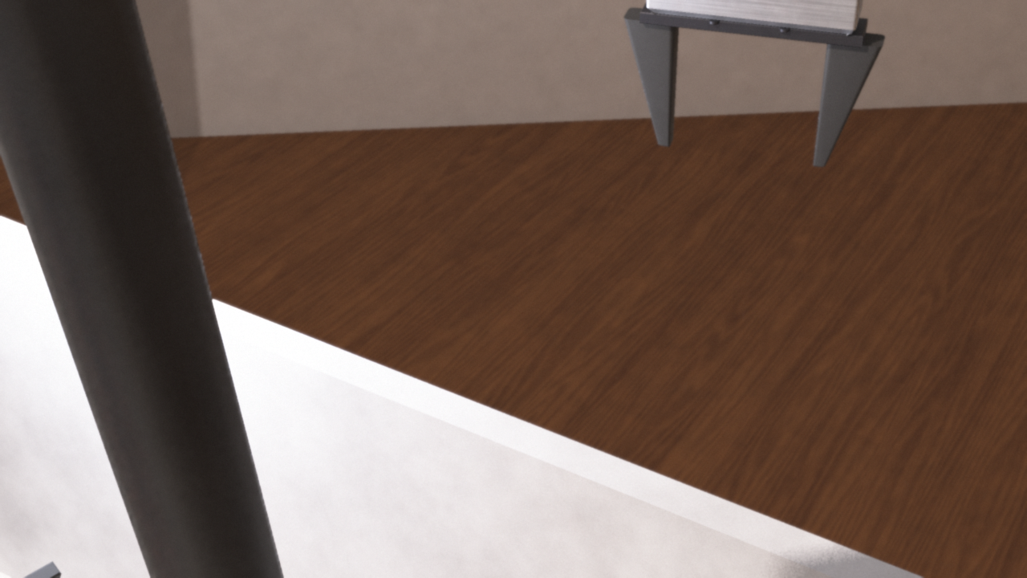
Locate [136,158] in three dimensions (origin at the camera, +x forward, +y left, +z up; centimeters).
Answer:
(34.9, 9.2, 3.2)

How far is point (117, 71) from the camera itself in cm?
33.4

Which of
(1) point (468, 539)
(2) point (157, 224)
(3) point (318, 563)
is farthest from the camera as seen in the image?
(3) point (318, 563)

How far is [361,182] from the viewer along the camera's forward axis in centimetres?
328.9

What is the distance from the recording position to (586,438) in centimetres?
253.6

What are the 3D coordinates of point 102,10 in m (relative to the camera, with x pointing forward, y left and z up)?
(0.324, 0.093, 0.063)

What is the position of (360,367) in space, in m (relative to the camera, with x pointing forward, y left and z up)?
(0.697, 0.074, -0.038)

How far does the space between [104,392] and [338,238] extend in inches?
106.43

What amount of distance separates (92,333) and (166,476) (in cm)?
5.6

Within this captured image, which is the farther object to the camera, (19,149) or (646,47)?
(646,47)

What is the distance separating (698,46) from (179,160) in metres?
1.284

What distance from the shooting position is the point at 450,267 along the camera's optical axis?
9.828 ft

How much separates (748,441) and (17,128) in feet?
7.524

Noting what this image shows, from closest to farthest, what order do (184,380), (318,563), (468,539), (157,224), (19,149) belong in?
1. (19,149)
2. (157,224)
3. (184,380)
4. (468,539)
5. (318,563)

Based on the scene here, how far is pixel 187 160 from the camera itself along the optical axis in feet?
10.990

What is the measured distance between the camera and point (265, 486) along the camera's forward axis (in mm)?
760

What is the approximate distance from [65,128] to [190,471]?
0.121 m

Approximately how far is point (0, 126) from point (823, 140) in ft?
1.537

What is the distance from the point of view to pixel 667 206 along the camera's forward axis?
10.647 ft

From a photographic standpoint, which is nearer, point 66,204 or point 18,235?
point 66,204

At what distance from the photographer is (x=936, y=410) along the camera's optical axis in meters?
2.641

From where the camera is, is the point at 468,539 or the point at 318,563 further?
the point at 318,563

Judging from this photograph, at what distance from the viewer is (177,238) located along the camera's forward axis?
372 mm
